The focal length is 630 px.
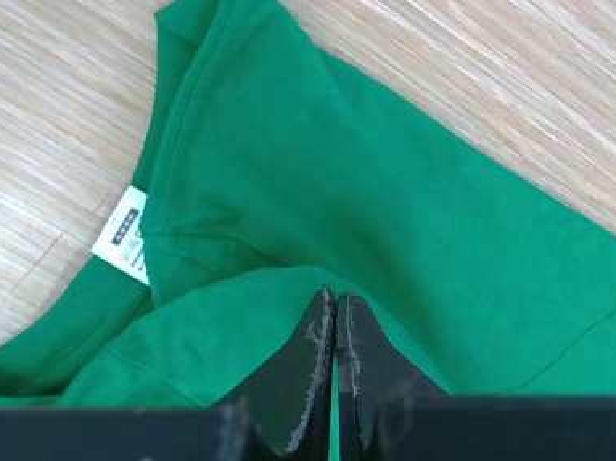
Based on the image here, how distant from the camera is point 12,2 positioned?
0.248 metres

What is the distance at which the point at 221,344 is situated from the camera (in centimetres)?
24.6

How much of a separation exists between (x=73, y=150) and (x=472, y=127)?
16.6cm

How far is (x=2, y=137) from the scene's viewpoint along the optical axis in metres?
0.253

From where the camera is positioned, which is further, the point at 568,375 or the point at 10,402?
the point at 568,375

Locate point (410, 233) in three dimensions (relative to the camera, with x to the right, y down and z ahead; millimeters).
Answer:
(44, 1, 269)

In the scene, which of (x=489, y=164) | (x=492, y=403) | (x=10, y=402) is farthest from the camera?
(x=489, y=164)

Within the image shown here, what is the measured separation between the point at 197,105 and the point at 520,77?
14.0 centimetres

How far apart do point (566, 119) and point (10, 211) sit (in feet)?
0.780

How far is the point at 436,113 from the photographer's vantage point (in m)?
0.270

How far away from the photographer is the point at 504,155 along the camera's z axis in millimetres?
275

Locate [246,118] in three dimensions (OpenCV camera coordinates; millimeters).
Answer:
(-24, -44, 251)

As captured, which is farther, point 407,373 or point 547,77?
point 547,77

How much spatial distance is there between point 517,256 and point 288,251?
0.336ft

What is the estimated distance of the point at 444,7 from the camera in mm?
266

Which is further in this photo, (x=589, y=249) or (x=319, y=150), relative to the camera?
(x=589, y=249)

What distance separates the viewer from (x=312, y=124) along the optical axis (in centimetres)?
25.5

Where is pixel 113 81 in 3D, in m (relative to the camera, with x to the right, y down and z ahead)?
(-0.076, -0.059, 0.255)

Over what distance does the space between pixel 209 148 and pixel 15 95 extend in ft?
0.253

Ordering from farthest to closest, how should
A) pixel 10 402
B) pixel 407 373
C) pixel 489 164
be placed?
1. pixel 489 164
2. pixel 10 402
3. pixel 407 373

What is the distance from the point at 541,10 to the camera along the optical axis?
0.887 feet

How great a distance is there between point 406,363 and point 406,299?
17.1 centimetres

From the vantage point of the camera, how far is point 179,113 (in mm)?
249
